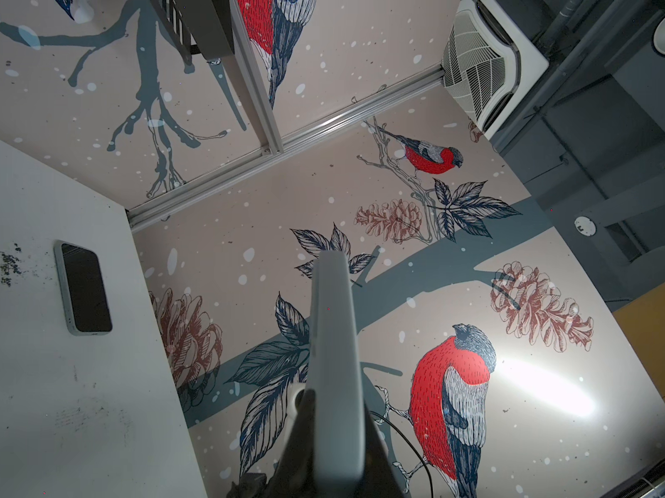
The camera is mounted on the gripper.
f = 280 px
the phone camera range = 45.2cm
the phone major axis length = 15.1cm
